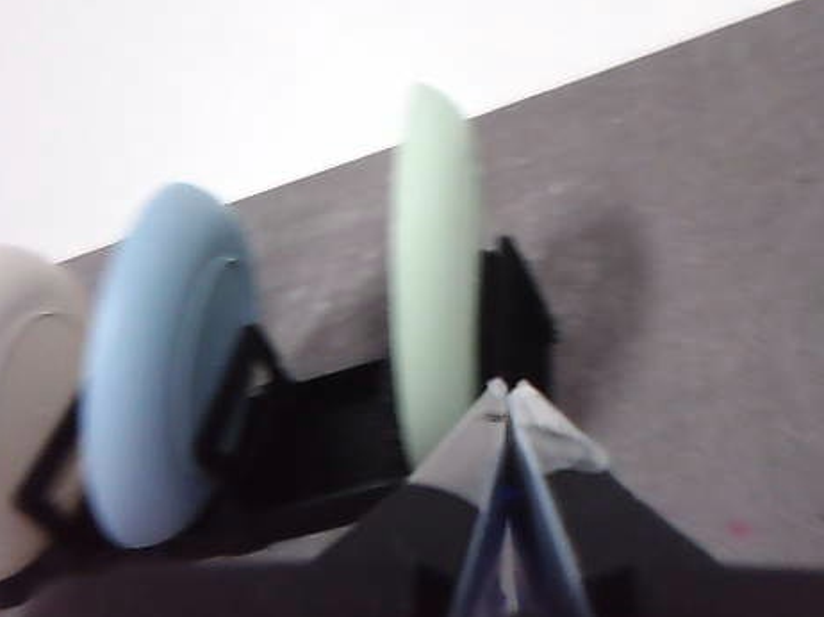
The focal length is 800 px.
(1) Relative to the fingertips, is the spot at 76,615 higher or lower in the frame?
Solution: In the frame, the spot at 76,615 appears lower than the fingertips.
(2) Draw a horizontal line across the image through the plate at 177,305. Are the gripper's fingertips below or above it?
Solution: In the image, the gripper's fingertips are below the plate at 177,305.
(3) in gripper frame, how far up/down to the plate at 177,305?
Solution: The up/down offset of the plate at 177,305 from the tool axis, in the tool frame, is 9.1 cm down.
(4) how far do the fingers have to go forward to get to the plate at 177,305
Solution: In the gripper's forward direction, the gap from the tips to the plate at 177,305 measures 23.9 cm.
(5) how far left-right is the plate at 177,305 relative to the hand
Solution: Compared with the fingertips, the plate at 177,305 sits off to the side by 16.0 cm to the left.
